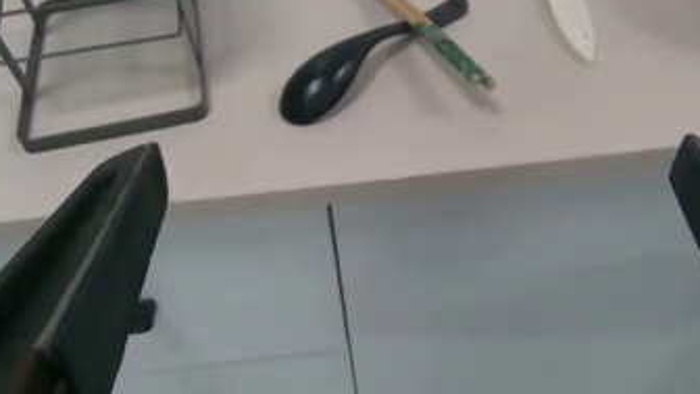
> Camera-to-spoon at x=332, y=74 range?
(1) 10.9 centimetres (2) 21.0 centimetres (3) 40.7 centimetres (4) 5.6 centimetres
(3)
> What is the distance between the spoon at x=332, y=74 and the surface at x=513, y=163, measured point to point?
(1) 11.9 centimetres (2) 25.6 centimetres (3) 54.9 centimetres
(1)
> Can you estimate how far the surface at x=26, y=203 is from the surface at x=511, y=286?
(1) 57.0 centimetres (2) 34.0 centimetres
(2)
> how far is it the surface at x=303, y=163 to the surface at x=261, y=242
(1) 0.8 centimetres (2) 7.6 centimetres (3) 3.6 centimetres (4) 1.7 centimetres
(2)
